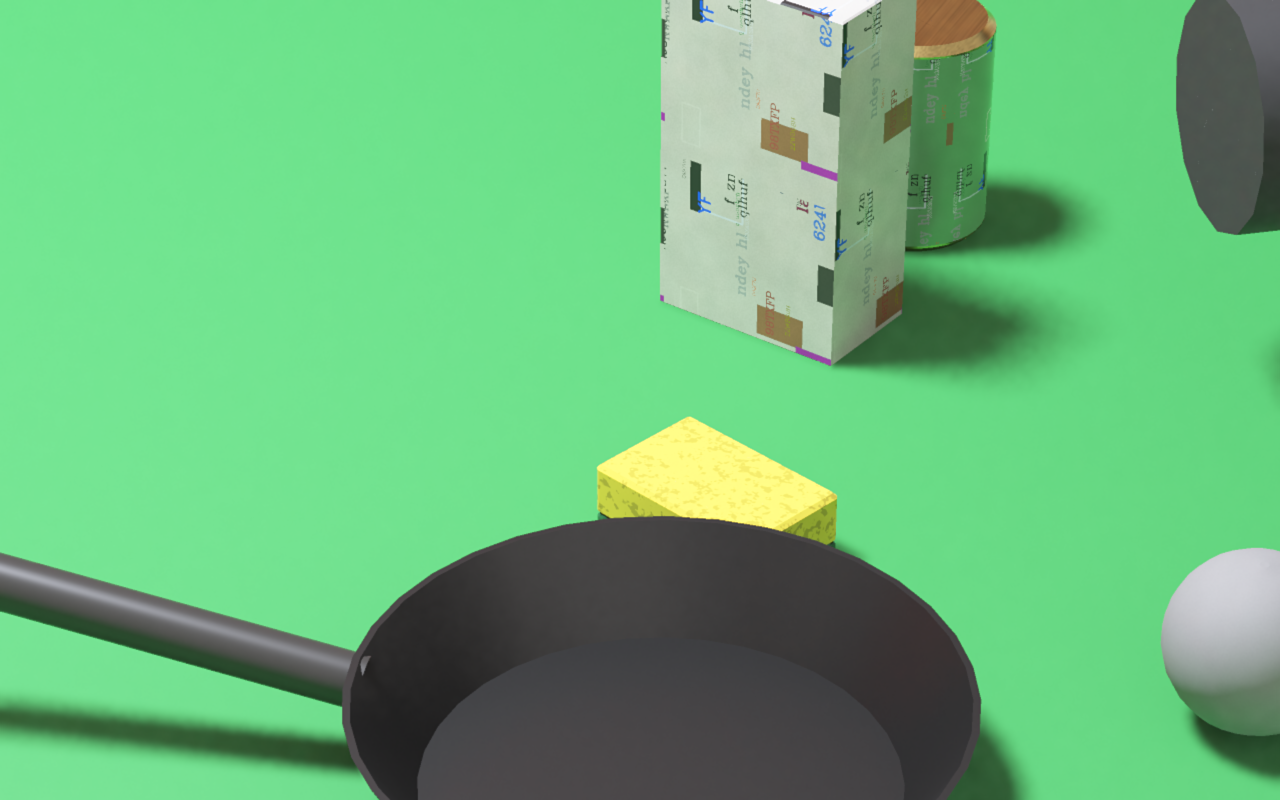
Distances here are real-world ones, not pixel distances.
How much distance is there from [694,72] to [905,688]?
344 mm

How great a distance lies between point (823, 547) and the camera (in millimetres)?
1409

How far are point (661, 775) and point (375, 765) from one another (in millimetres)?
115

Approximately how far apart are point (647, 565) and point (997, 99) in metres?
0.501

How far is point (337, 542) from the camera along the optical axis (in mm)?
1491

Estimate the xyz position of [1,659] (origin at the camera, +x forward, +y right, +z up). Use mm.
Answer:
(1420, -257, -104)

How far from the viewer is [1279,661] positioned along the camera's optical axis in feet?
4.377

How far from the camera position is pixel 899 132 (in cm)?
159.1

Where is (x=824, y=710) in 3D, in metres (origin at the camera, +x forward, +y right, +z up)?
(1.386, 0.072, -0.122)

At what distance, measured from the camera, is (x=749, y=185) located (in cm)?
159.3

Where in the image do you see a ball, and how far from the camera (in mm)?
(1228,641), 1337 mm

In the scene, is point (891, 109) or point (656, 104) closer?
point (891, 109)

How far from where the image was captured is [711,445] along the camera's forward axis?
1499 mm

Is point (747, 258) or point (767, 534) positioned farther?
point (747, 258)

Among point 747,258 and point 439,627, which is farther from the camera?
point 747,258

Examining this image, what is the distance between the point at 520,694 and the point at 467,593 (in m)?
0.045

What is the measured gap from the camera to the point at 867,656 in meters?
1.391

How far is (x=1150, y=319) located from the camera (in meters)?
1.647
